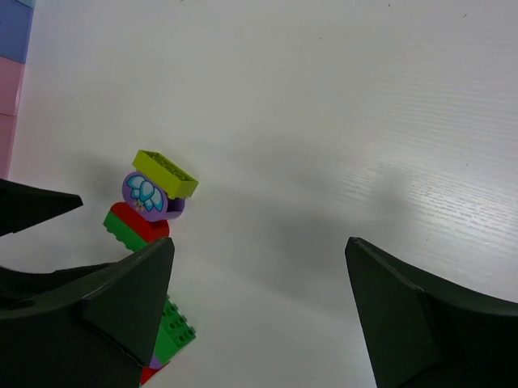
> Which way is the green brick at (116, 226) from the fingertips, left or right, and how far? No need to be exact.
Left by 157 millimeters
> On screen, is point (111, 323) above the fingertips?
Nope
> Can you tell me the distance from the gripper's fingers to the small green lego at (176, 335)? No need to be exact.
232 millimeters
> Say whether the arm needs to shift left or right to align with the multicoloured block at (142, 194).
Left
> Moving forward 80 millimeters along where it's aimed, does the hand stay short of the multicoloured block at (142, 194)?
Yep
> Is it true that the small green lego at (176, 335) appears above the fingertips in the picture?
Nope
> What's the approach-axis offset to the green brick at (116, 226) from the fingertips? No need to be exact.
122 millimeters
